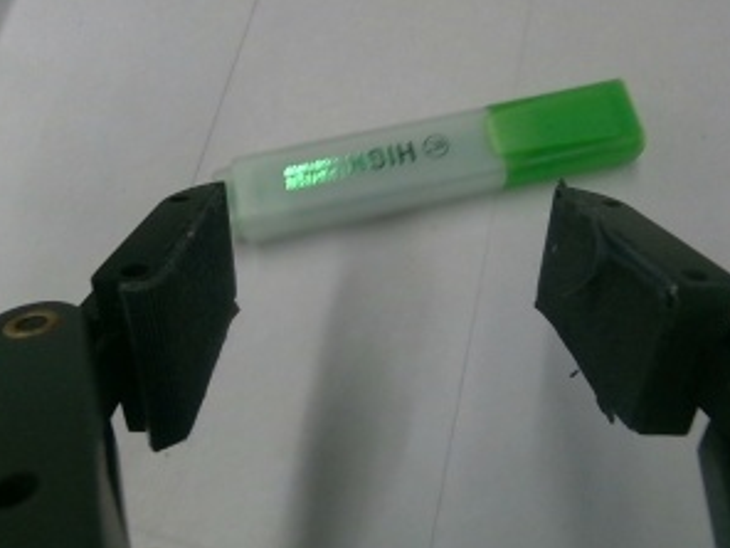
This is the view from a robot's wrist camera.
When pixel <154, 349> and the highlighter at <435, 161> are compared by camera distance, the farther is the highlighter at <435, 161>.
When pixel <171, 109> and pixel <696, 277> are compared by camera distance, the farther is pixel <171, 109>.
When pixel <28, 489> and pixel <378, 35> are compared by camera distance, the farther is pixel <378, 35>.
Pixel <455, 223> has a depth from the camera of 157 mm.
Taking depth into account, pixel <455, 223> and pixel <171, 109> are 96 mm apart.
Relative to the camera, pixel <529, 208> sits at a depth of 157 mm.
